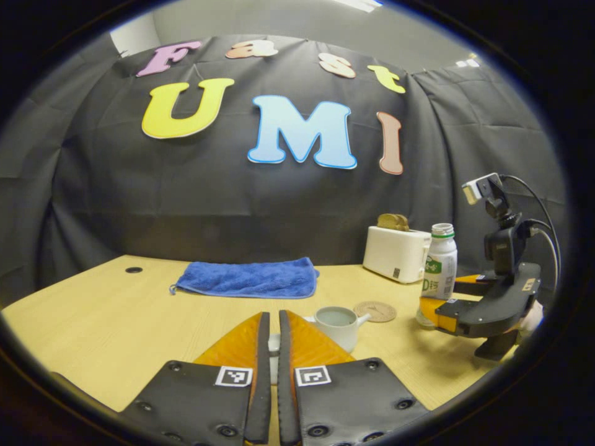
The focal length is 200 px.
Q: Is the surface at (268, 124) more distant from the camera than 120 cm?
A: nope
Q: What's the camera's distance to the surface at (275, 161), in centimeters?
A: 66 cm
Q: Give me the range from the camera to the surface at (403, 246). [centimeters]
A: 55 cm
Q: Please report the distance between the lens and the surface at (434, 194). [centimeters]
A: 82 cm
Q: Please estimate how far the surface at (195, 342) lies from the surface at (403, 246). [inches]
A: 23 in
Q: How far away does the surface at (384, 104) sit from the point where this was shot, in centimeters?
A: 77 cm
